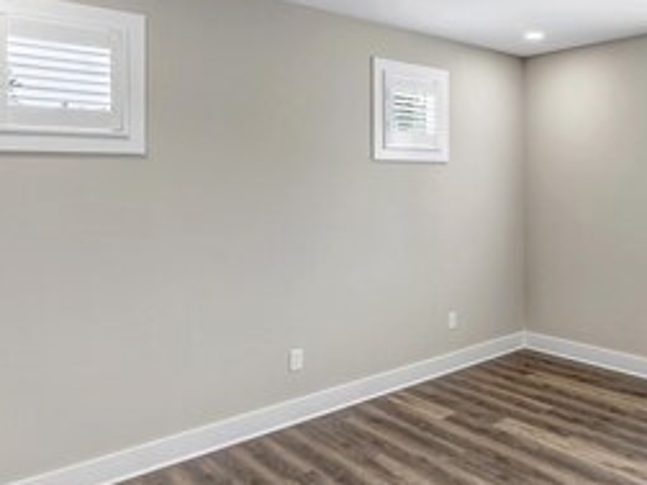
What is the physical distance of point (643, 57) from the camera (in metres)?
4.10

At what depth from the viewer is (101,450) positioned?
3616 mm

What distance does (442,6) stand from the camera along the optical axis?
380 cm

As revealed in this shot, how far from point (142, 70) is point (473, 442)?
9.13 ft

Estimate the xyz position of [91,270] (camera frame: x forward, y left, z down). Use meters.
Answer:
(3.54, 1.08, 0.12)

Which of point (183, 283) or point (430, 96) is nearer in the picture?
point (183, 283)

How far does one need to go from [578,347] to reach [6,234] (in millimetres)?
3996

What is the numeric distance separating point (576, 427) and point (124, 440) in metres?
2.54

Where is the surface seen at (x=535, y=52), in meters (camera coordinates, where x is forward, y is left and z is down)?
(4.92, -1.89, -1.69)

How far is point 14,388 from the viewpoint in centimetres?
340

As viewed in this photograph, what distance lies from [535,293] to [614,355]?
95 centimetres

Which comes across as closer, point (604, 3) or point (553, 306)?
point (604, 3)

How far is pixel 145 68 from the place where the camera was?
3553 mm

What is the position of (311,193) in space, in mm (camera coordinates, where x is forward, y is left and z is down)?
(4183, 4, -339)

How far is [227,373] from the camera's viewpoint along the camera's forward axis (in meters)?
3.95

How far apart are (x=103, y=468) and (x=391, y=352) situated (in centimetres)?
191

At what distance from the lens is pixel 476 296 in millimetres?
5046

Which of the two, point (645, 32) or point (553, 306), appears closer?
point (645, 32)

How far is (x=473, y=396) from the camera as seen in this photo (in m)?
4.29

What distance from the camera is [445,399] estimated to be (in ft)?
14.1

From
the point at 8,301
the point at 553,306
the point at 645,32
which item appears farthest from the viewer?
the point at 553,306

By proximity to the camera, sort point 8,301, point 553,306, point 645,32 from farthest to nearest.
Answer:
point 553,306 > point 645,32 > point 8,301

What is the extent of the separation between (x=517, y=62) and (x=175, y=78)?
9.84 ft
